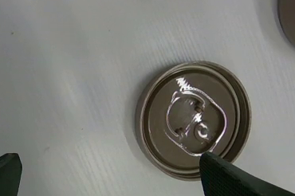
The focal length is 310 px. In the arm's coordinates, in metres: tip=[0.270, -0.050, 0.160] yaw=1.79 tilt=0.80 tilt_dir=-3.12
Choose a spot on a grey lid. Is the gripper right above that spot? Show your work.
Grey lid: at (193, 120)
Where the gripper would land: (79, 128)
Error right in the image ≈ 0.113 m
Error up in the image ≈ 0.005 m
Image right, in the arm's axes = (cos(yaw), sin(yaw)) = (cos(1.79), sin(1.79)) = (-0.217, 0.976)
Image up, in the arm's axes = (-sin(yaw), cos(yaw)) = (-0.976, -0.217)
Move = error right × image right + error up × image up = 0.113 × (-0.217, 0.976) + 0.005 × (-0.976, -0.217) = (-0.029, 0.109) m
New position = tip + move = (0.270, -0.050) + (-0.029, 0.109) = (0.241, 0.059) m
Distance to move = √((-0.029)² + 0.109²) = 0.113 m
Lined up (within 0.02 m)? 0.113 ≥ 0.02, so no
